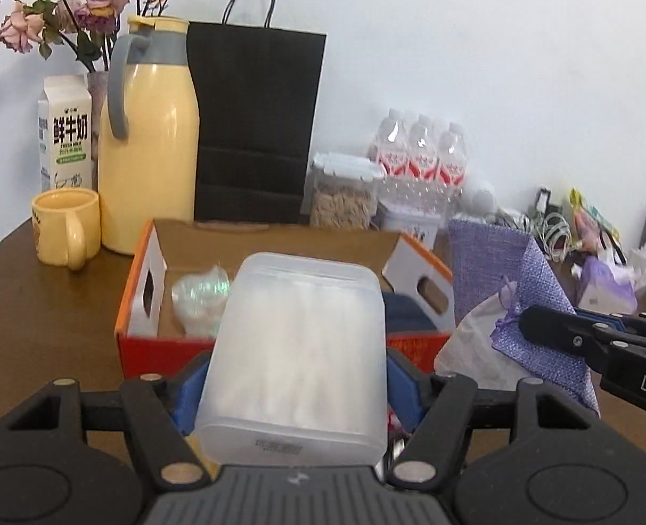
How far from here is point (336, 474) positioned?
0.196 feet

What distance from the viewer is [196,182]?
0.605 metres

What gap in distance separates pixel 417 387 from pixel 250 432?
50 millimetres

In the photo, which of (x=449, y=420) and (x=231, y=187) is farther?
(x=231, y=187)

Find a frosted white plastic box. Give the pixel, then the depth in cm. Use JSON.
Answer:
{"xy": [297, 330], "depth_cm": 13.3}

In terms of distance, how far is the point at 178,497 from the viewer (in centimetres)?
5.1

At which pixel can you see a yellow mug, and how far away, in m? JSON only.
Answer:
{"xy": [66, 234], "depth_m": 0.404}

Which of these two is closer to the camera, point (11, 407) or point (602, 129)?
point (11, 407)

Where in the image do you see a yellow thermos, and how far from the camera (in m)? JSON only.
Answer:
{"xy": [148, 144], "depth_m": 0.433}

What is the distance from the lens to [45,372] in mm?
270

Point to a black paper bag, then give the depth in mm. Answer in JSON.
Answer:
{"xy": [255, 122], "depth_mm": 578}

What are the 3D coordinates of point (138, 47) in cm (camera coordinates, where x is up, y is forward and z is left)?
(25.6, 38.4, 21.5)

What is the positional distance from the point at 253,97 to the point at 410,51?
320 millimetres

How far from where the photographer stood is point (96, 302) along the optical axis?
0.379 meters

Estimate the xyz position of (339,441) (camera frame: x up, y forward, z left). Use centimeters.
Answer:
(-5.2, 10.7, -0.5)

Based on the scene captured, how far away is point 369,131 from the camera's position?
71.7cm

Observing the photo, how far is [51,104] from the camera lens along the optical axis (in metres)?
0.434

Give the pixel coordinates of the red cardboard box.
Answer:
[143,277]

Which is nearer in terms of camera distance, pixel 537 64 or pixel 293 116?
pixel 293 116

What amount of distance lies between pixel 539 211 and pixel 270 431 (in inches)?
34.22

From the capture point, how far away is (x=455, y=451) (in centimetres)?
6.7

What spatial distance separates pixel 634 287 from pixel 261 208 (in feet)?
2.213

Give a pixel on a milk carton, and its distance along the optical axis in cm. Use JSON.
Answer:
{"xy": [66, 138], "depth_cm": 47.4}
